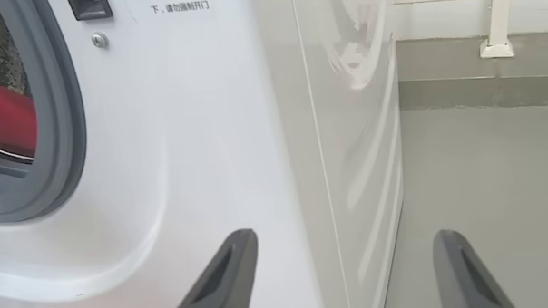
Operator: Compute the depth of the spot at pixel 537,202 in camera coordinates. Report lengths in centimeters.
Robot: 63.0
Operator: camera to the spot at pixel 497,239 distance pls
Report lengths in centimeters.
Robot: 59.0
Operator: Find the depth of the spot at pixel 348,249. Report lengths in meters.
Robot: 0.350
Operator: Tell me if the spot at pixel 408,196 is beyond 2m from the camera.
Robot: No
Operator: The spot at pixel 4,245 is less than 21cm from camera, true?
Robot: No
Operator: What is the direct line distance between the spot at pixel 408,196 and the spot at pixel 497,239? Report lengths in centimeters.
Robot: 15.8
